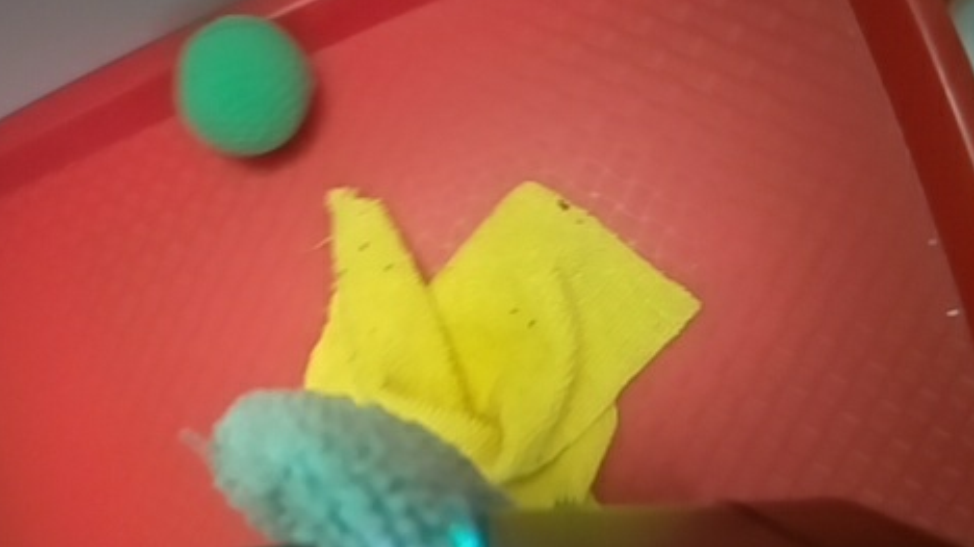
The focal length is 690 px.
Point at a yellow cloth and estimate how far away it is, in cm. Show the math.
Pixel: (508, 354)
Edges: (334, 237), (618, 394)
Span in pixels = √((618 - 334)² + (394 - 237)²) = 325 px
Actual span ≈ 9.7 cm
Distance = focal length · actual span / span in pixels = 690 · 9.7 / 325 = 20.6 cm
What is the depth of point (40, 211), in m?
0.250
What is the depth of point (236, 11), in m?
0.226
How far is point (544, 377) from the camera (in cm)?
19.3
